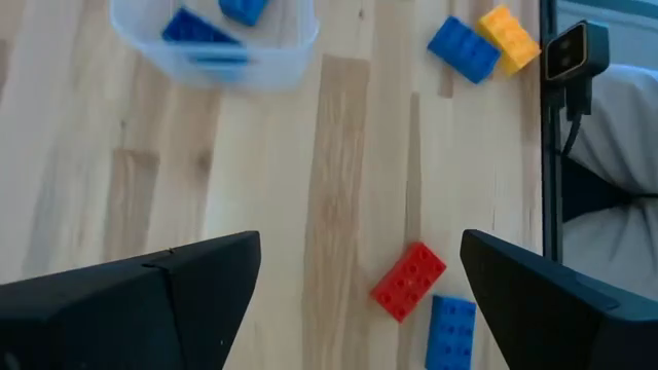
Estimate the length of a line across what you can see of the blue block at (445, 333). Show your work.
Real span ~ 3.8 cm
Endpoints: (429, 332), (473, 336)
Span in pixels = sqrt((473 - 429)**2 + (336 - 332)**2) = 44 px
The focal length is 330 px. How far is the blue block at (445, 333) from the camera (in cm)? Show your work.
Distance from the camera = focal length * real span / span in pixels = 330 * 3.8 / 44 = 28.5 cm
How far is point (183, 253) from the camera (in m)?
0.08
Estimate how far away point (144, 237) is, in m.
0.28
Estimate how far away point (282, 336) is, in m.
0.28
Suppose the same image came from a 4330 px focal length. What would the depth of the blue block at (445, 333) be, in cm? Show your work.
Distance from the camera = focal length * real span / span in pixels = 4330 * 3.8 / 44 = 374.0 cm
